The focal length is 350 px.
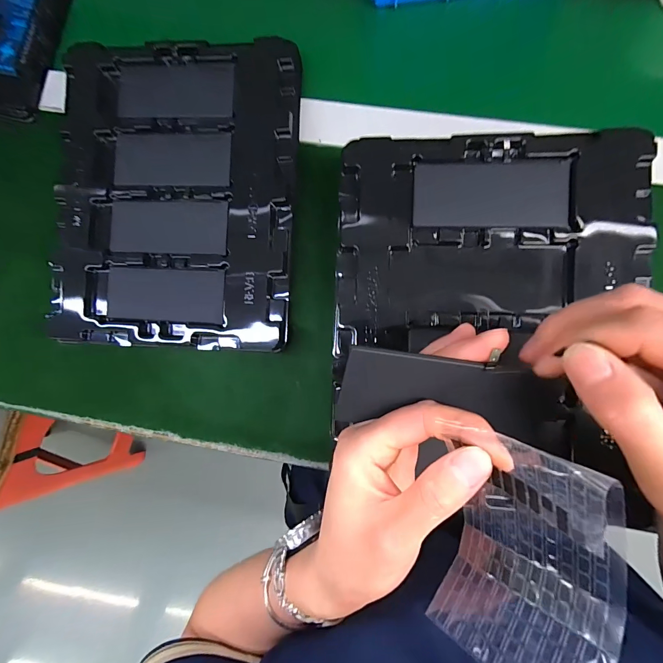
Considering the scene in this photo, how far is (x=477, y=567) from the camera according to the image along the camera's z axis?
0.17 meters

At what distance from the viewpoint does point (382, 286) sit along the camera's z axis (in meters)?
0.26

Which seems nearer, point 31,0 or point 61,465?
point 31,0

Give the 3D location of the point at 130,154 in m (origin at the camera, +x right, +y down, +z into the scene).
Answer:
(-0.185, -0.163, 0.323)

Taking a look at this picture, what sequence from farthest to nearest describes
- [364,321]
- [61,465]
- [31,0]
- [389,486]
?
[61,465], [31,0], [364,321], [389,486]

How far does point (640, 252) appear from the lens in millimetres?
241

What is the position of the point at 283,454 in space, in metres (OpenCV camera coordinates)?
(-0.045, 0.115, 0.328)

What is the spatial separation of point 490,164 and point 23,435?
88.0 centimetres

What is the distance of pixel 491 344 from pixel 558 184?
0.17 m

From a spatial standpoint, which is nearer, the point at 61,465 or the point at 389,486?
the point at 389,486

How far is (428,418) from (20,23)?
0.53 metres

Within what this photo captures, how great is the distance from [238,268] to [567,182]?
0.860 ft

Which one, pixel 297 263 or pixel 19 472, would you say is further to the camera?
pixel 19 472

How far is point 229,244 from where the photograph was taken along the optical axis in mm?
311

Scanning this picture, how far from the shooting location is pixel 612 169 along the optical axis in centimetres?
24.5

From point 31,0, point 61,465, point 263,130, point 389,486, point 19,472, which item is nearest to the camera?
point 389,486

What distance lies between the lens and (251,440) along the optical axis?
0.33 metres

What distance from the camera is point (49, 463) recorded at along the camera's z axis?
0.84 meters

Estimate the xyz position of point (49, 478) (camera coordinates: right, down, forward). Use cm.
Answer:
(-62.7, 32.7, 78.0)

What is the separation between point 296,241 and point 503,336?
20.7 cm

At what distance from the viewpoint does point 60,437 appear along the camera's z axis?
1.18 metres

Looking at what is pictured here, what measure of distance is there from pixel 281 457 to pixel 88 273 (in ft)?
0.80

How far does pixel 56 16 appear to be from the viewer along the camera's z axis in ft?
1.14
